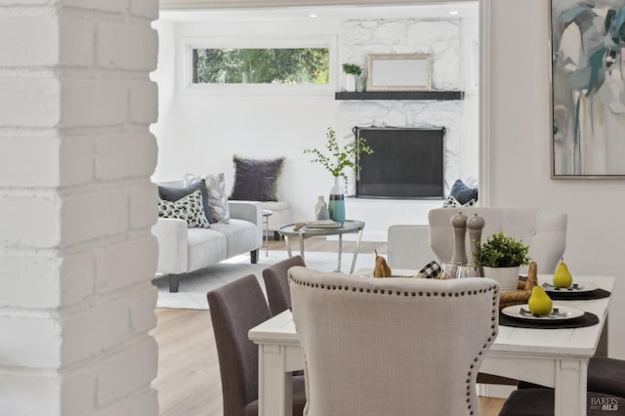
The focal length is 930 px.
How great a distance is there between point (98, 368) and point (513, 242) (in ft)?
6.52

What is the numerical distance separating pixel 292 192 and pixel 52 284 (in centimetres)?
1025

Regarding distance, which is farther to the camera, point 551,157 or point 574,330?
point 551,157

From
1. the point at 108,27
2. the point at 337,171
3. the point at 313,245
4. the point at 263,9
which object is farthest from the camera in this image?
the point at 313,245

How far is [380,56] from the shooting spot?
11.1 metres

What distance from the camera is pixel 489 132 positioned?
4867mm

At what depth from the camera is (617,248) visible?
15.8 ft

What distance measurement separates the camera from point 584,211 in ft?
15.8

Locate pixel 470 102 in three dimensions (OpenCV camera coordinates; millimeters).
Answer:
(1835, -1233, 10867)

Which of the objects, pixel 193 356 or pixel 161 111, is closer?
pixel 193 356

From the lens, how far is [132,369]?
4.75 ft

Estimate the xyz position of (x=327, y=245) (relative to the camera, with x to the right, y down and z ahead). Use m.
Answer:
(0.17, 0.43, 10.78)

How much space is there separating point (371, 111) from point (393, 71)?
54cm

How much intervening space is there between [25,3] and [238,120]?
1046 cm

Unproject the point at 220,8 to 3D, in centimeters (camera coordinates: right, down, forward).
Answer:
(-58, -125, 586)

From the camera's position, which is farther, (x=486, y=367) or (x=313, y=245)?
(x=313, y=245)

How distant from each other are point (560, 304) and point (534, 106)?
205 centimetres

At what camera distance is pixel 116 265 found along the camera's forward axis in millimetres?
1395

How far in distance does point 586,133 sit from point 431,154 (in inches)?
249

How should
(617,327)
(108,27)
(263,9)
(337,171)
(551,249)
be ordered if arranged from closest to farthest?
(108,27) < (551,249) < (617,327) < (263,9) < (337,171)

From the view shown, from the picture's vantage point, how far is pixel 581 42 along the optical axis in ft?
15.4

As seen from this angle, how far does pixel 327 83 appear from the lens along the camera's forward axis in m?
11.5

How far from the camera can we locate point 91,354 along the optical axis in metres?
1.34
